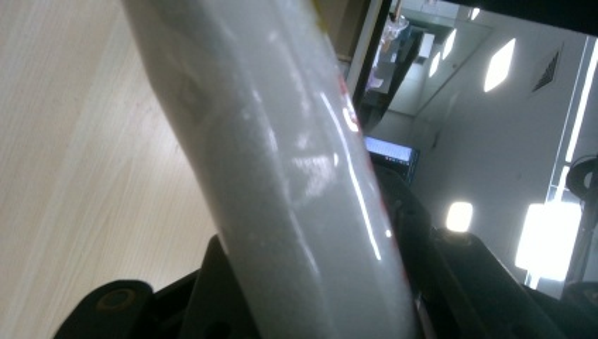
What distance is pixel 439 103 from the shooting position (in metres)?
4.017

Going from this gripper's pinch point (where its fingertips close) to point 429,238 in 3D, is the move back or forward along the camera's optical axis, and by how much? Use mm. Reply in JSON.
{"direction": "back", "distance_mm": 41}

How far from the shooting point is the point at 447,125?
403.7cm

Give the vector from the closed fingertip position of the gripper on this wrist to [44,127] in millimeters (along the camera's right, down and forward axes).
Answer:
(-166, -35, 76)

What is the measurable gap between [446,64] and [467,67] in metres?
0.252

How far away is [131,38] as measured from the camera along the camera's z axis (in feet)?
0.753

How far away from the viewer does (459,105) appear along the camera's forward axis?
391.5cm

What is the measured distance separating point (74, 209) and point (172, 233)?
0.564ft

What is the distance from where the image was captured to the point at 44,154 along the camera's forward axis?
0.636 ft

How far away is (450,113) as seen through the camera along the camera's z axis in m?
4.023

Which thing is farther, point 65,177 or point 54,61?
point 65,177

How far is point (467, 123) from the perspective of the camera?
3826mm

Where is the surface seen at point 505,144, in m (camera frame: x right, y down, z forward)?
(2.253, -0.279, 3.293)

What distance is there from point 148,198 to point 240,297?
0.297 metres

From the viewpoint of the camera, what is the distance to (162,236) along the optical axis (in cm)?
37.4

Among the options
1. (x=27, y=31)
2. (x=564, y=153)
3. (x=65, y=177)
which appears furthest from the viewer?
(x=564, y=153)

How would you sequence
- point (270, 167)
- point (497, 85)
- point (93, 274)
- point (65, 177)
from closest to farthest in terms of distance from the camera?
point (270, 167), point (65, 177), point (93, 274), point (497, 85)

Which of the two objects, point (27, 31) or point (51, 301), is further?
point (51, 301)

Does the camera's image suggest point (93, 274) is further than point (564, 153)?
No

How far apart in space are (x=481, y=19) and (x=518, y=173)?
193.9cm

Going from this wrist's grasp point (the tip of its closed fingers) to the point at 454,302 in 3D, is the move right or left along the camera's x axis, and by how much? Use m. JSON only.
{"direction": "right", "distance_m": 0.020}

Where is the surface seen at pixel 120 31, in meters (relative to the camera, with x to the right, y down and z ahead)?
(-0.128, -0.100, 0.219)

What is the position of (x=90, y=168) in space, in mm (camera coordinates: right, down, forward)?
(-159, -1, 234)

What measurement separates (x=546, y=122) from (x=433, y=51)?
1582 millimetres

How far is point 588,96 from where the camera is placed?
2.720 metres

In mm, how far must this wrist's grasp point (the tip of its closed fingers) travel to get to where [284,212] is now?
57

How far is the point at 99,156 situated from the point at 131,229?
0.338ft
